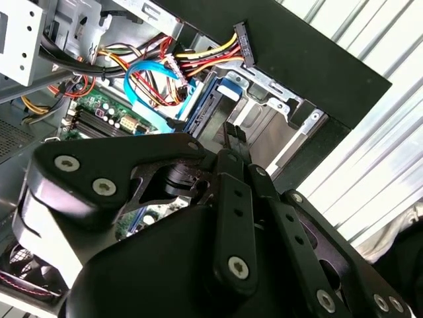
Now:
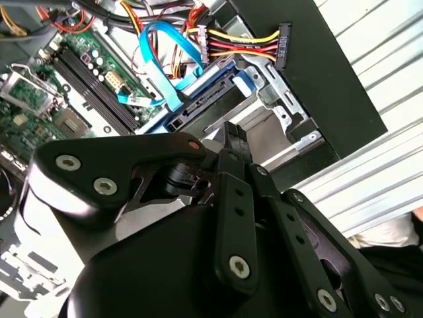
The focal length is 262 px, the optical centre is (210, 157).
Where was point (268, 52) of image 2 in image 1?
[235, 54]
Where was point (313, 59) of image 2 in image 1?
[283, 43]
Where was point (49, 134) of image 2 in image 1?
hidden
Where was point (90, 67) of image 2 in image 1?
[106, 119]
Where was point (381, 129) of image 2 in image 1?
[384, 84]
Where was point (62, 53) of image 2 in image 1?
[80, 116]
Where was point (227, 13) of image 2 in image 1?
[189, 34]
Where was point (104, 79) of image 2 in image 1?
[120, 126]
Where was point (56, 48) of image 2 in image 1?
[74, 113]
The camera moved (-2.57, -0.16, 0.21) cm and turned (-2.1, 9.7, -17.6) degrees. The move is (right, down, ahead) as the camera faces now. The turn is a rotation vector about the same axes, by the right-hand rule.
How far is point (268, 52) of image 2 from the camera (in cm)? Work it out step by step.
In image 1: (235, 54)
Lens distortion: small
With the camera's turn undone = (235, 54) rotated by (2.1, -9.7, 17.6) degrees = (223, 50)
Shift in x = 223 - 268 = -45 px
Pixels from centre = 223 - 210 = 13 px
Depth = (focal length * move right - pixels from centre * move ahead) / shift = (262 * (-2.57) - 13 * 0.21) / (-45) = (-673.34 - 2.73) / (-45) = -676.07 / (-45) = 15.0 cm
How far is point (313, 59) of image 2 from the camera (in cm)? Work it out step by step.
In image 1: (283, 43)
Lens distortion: small
With the camera's turn undone = (283, 43) rotated by (2.1, -9.7, 17.6) degrees = (270, 57)
Shift in x = 270 - 313 = -43 px
Pixels from centre = 270 - 210 = 60 px
Depth = (focal length * move right - pixels from centre * move ahead) / shift = (262 * (-2.57) - 60 * 0.21) / (-43) = (-673.34 - 12.6) / (-43) = -685.94 / (-43) = 16.0 cm
